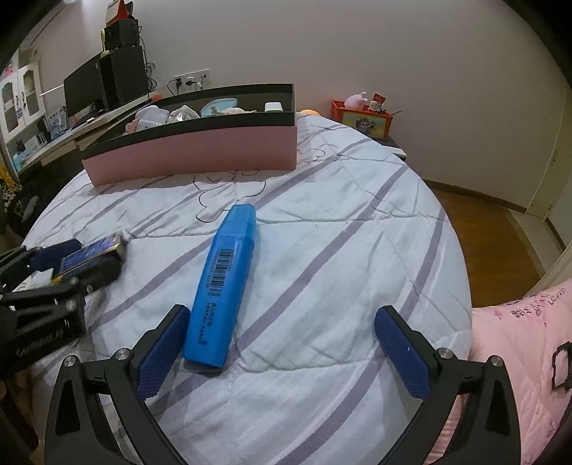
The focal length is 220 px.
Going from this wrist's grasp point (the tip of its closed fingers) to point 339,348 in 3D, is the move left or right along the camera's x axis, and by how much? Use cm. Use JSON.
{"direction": "right", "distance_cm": 2.6}

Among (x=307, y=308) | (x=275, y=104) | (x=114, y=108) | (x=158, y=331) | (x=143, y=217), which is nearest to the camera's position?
(x=158, y=331)

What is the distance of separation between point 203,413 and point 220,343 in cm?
3.6

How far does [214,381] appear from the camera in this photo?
0.274ft

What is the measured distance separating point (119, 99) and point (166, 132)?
1164 mm

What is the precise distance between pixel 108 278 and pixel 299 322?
0.129m

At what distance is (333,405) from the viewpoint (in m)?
0.075

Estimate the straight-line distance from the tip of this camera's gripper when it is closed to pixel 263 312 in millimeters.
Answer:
23

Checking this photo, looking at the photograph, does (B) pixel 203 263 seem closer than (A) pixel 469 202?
Yes

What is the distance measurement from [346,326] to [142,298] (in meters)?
0.118

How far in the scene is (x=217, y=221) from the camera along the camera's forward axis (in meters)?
0.156

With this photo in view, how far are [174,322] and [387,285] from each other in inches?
4.47

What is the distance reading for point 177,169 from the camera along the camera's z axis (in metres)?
0.205

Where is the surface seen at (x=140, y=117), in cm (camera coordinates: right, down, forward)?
(-22.2, -20.0, 25.0)

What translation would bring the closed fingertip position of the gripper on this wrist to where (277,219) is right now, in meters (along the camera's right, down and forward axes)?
(-0.004, -0.055, 0.025)

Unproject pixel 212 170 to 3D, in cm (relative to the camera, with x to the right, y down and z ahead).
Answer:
(-7.0, -7.6, 20.7)

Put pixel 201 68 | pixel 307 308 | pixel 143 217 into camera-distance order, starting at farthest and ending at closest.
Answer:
1. pixel 201 68
2. pixel 143 217
3. pixel 307 308

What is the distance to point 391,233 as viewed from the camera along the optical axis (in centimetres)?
14.3

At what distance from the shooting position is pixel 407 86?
3.049ft

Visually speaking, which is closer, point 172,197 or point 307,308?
point 307,308

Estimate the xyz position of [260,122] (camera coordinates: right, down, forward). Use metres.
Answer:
(-0.018, -0.107, 0.171)

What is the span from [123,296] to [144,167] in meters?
0.156

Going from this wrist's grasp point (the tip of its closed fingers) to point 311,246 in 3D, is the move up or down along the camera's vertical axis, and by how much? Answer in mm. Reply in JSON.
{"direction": "up", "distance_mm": 36}

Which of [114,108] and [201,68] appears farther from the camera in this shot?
[201,68]

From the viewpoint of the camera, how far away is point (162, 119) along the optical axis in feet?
0.682

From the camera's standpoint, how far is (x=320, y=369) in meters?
0.087

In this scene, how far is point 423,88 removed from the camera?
913mm
